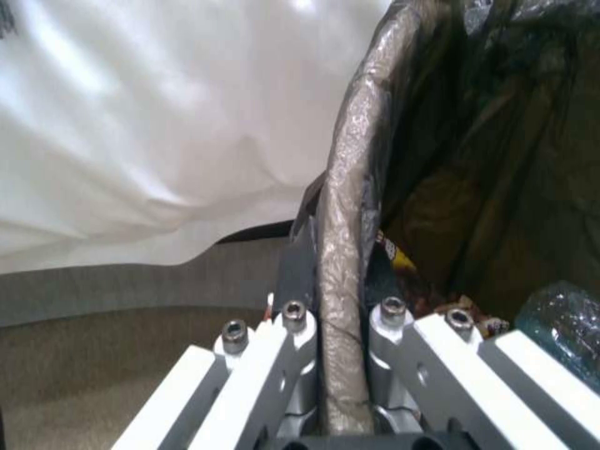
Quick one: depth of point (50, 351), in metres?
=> 0.487 m
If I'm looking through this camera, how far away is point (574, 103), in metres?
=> 0.168 m
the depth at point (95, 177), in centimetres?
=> 26.0 cm
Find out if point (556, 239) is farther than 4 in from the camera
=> yep
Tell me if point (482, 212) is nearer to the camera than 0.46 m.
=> yep
